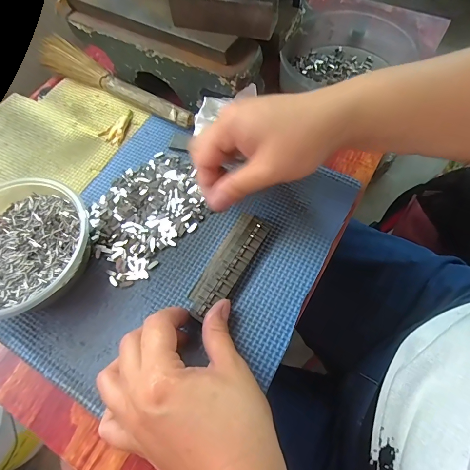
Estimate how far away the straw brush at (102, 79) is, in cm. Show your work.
Edges: (41, 42), (188, 127)
Real size across the view ≈ 19.1 cm
Size in the image = √((188 - 41)² + (127 - 42)²) = 170 px
Focal length ≈ 320 px
Distance from the camera = focal length × real size / size in the image = 320 × 19.1 / 170 = 36.0 cm
